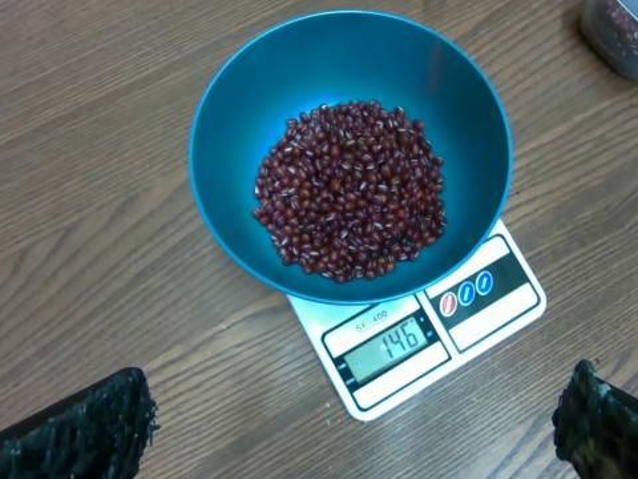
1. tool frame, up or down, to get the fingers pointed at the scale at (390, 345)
In the gripper frame, pointing straight at the scale at (390, 345) requires the gripper to move down.
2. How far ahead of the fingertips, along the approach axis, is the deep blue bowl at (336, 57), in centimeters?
22.4 cm in the pointing direction.
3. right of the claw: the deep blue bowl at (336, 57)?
nope
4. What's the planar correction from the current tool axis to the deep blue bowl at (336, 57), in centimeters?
You'd move 1.6 cm to the left and 5.6 cm up.
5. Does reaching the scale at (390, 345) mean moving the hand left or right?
I'd say right.
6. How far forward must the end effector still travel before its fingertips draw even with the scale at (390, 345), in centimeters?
15.1 cm from the fingertips.
